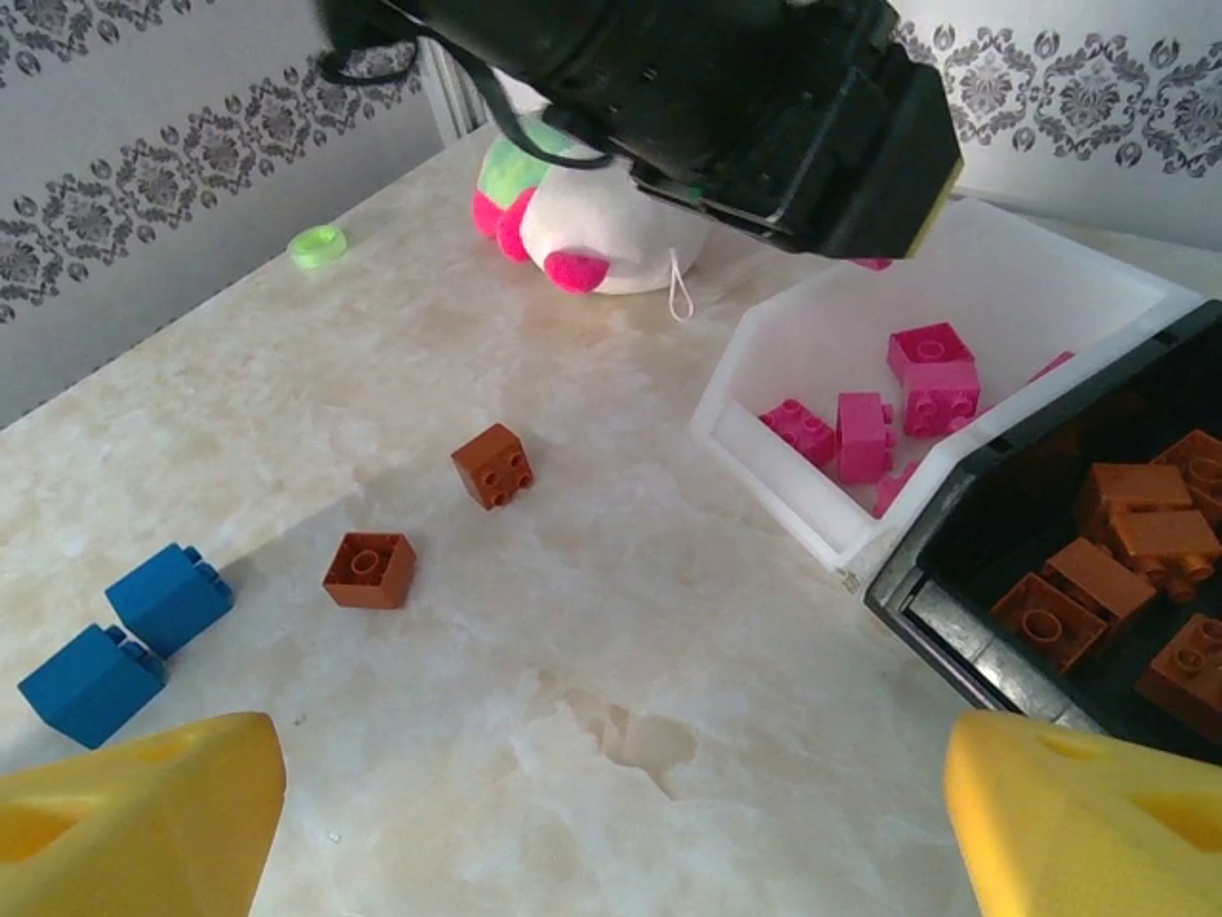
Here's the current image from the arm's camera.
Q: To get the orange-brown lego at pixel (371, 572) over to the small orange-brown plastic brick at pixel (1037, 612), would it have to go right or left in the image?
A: right
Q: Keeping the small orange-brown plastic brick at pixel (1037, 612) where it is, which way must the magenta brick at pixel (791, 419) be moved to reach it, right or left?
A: right
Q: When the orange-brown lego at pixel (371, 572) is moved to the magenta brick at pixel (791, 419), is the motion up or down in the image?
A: up
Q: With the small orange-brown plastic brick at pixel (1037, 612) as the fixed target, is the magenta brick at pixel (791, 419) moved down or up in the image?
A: down
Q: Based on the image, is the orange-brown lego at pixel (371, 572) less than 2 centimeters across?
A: No
